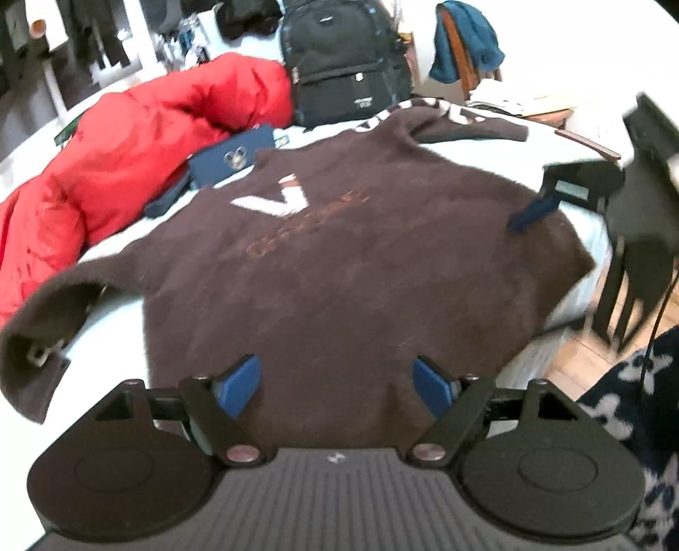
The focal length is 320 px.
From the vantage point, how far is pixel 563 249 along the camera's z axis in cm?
24.1

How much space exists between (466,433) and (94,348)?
393 mm

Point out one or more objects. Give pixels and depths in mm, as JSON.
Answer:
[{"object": "fuzzy brown sweater", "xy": [340, 263], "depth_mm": 280}, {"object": "black backpack", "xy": [344, 64], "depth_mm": 658}, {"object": "red padded jacket", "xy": [140, 140], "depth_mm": 492}, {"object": "blue case", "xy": [231, 157], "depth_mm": 597}]

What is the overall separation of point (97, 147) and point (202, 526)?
0.67m

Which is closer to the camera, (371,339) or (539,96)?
(371,339)

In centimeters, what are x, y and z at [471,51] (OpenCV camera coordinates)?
(57.4, -98.5, 96.7)

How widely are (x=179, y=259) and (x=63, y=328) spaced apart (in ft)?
0.61

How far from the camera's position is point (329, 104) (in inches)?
28.33

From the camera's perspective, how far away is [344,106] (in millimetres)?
716

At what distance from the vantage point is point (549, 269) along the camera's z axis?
0.23 meters

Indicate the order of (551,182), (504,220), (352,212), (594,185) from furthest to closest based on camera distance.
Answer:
(352,212) > (504,220) > (551,182) > (594,185)

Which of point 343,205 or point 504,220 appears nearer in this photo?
point 504,220

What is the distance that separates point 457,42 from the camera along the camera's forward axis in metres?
0.95

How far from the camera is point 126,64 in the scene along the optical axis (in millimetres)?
1533

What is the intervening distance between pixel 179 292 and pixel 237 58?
69.1 centimetres

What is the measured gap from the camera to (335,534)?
0.04 meters

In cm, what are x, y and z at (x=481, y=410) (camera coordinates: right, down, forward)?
(3.9, 3.3, 7.3)

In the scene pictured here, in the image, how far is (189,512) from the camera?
0.04m
